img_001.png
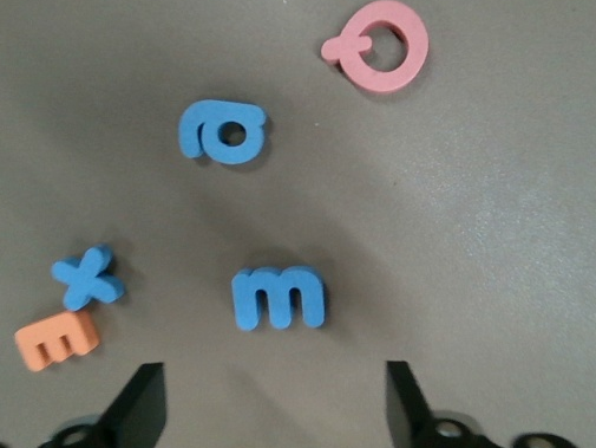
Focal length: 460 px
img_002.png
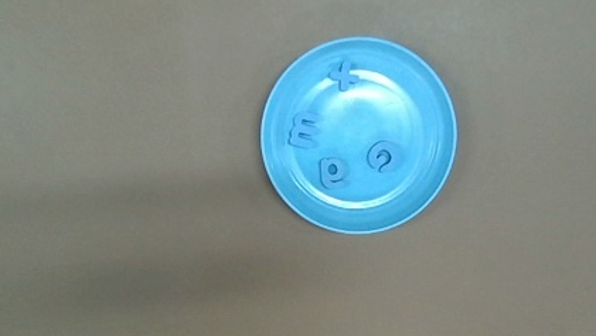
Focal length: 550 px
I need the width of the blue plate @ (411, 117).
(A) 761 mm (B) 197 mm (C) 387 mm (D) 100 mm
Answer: B
